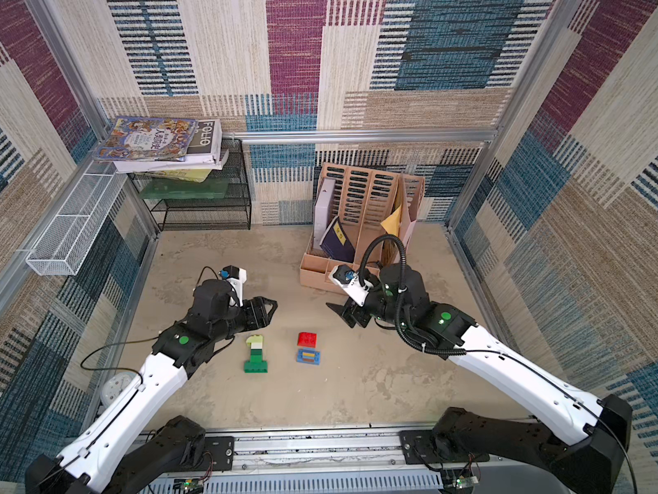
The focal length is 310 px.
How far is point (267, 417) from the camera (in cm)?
80.1
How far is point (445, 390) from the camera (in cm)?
84.4
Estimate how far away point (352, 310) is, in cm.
63.6
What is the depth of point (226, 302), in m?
0.585
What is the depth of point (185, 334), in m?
0.540
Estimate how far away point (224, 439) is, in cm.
76.7
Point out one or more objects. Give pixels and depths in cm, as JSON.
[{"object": "long green lego brick", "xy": [250, 367], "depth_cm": 86.6}, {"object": "lime green lego brick", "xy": [251, 339], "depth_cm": 90.9}, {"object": "white book in organizer", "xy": [325, 204], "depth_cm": 99.7}, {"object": "dark purple book", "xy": [336, 243], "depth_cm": 104.3}, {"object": "black wire shelf rack", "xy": [178, 203], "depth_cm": 116.9}]
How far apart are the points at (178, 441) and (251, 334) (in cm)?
36.0
